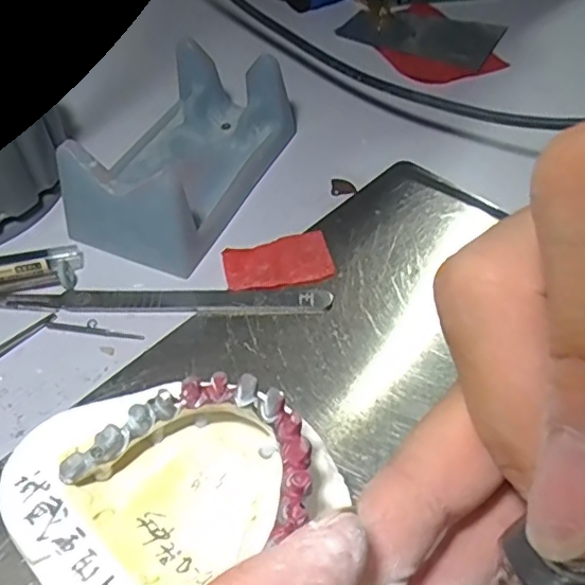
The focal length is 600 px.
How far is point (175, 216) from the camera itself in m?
0.225

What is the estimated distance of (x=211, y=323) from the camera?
0.744ft

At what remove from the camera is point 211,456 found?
145mm

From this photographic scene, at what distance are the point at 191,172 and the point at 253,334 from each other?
0.300 feet

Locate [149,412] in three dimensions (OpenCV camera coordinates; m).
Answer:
(-0.033, 0.028, 0.140)

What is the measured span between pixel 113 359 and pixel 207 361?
0.113 feet

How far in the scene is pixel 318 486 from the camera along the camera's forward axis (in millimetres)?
147

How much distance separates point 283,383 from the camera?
0.210m

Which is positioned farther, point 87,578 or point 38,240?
point 38,240

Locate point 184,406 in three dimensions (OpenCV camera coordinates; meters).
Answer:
(-0.026, 0.027, 0.143)

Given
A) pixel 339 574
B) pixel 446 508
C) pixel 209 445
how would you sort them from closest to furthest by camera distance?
1. pixel 339 574
2. pixel 446 508
3. pixel 209 445

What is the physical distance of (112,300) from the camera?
0.233m

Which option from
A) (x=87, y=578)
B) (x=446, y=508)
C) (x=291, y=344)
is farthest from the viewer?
(x=291, y=344)

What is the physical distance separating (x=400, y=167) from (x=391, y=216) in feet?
0.117

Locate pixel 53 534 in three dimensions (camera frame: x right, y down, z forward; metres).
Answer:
(-0.051, 0.052, 0.128)

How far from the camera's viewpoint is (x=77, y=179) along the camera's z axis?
0.766 feet

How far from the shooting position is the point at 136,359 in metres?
0.219

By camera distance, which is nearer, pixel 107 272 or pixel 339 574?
pixel 339 574

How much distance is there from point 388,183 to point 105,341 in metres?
0.143

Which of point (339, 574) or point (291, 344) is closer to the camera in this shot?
point (339, 574)

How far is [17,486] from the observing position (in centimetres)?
13.5

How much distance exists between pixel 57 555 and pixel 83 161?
0.496ft

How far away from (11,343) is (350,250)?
0.450ft
